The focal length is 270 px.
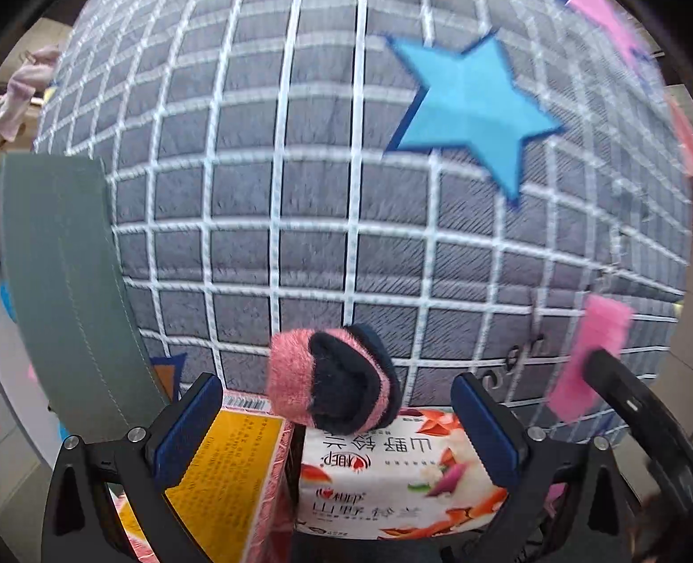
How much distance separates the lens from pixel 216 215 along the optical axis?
0.477ft

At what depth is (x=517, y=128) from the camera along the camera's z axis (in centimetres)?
13.0

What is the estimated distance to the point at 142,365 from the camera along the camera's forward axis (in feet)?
0.506

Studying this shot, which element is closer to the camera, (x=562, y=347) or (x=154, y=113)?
(x=154, y=113)

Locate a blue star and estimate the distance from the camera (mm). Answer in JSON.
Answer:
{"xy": [469, 110], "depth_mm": 130}

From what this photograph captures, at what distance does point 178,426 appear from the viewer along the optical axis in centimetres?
6.6

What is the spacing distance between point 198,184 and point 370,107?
0.111 metres

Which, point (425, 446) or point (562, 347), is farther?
point (562, 347)

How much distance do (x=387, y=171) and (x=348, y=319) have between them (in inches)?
3.42

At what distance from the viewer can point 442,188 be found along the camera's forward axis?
0.464 ft

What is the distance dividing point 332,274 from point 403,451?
0.108 meters

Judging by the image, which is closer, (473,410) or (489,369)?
(473,410)

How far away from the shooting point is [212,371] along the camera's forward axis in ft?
0.551

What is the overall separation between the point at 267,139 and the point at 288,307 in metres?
0.099

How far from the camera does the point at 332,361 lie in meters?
0.118

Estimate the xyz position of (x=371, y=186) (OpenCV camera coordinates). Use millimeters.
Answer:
(14, -52, 142)

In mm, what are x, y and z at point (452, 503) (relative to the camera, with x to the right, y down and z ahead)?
(65, 129, 112)

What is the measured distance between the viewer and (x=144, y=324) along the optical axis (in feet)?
0.524
